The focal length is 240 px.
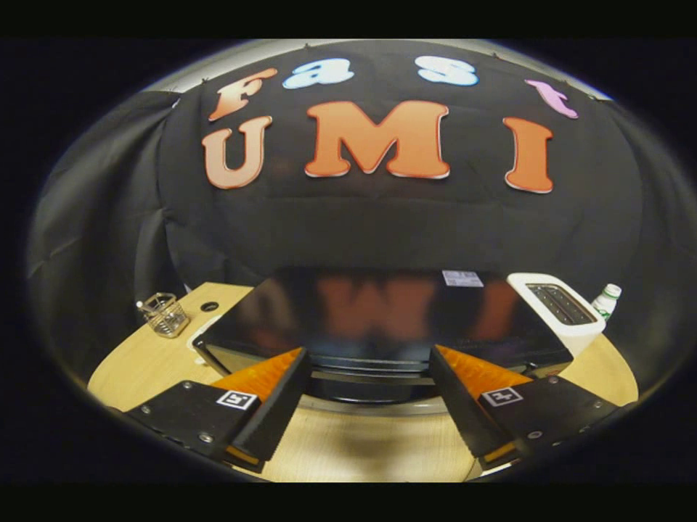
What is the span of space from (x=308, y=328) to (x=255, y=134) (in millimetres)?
663

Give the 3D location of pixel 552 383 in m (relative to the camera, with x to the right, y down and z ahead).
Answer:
(0.088, 0.062, 0.060)

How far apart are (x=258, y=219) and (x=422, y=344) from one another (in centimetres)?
65.7

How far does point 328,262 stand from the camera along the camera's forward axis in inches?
27.04

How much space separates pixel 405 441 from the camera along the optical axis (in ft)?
0.700

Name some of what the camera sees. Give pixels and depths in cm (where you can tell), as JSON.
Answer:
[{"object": "black toaster oven", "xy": [378, 312], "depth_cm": 23.7}, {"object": "small green-capped bottle", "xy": [607, 299]}, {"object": "clear glass holder", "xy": [164, 315]}, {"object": "white slot toaster", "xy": [556, 308]}, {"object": "pale horizontal bar", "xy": [371, 376], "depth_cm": 15.4}, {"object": "wooden table", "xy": [139, 370]}]

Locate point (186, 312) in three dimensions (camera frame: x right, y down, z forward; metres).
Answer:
(-0.485, 0.165, 0.573)

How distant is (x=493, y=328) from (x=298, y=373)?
181 mm

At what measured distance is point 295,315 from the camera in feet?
0.769

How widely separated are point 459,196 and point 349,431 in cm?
59.3

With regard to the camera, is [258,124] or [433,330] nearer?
[433,330]

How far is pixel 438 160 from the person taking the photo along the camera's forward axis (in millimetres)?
490

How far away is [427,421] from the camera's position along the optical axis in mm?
238

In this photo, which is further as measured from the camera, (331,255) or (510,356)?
(331,255)

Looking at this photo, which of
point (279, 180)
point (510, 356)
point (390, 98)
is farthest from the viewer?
point (279, 180)

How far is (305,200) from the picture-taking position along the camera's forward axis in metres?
0.628

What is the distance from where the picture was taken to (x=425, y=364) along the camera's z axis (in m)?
0.158

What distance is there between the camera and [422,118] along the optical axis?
0.452m
